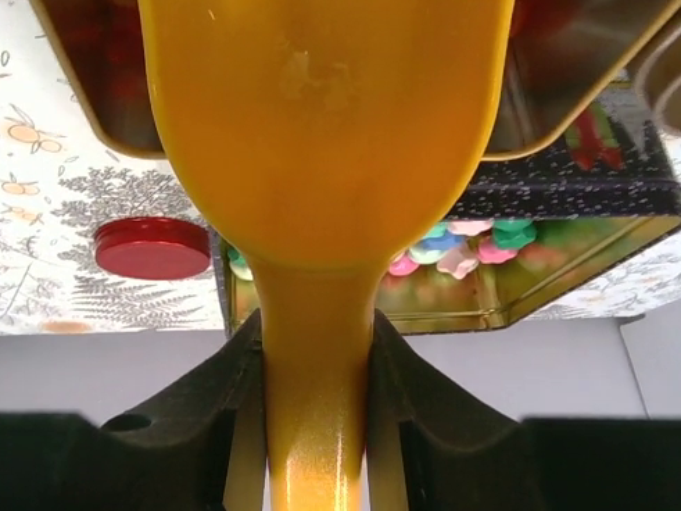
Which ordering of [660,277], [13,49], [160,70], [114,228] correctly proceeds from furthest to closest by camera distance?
[660,277], [114,228], [13,49], [160,70]

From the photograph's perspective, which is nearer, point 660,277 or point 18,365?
point 660,277

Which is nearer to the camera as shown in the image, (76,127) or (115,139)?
(115,139)

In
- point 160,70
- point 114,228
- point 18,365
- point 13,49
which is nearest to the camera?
point 160,70

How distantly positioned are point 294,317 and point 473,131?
0.152ft

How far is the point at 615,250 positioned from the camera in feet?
0.784

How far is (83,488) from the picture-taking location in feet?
0.109

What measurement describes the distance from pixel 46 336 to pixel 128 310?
0.152 meters

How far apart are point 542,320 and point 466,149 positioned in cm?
59.6

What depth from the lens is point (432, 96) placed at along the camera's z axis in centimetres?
9.5

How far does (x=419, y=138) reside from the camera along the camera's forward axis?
96mm

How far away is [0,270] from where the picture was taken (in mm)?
325

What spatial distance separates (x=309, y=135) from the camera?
99 millimetres

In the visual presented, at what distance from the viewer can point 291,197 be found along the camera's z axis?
9.8 centimetres

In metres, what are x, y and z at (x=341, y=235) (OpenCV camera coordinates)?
(0.000, -0.004, 0.098)

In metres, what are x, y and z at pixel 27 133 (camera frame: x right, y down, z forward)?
(-0.119, -0.046, 0.200)

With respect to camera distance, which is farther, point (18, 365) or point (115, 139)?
point (18, 365)

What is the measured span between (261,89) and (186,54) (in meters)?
0.014

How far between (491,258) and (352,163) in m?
0.238

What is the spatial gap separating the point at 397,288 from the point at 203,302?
0.528ft

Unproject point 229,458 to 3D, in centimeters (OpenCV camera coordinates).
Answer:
(-1.3, 2.4, 6.5)

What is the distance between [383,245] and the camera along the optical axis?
3.85 inches

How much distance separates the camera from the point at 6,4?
14.5 centimetres
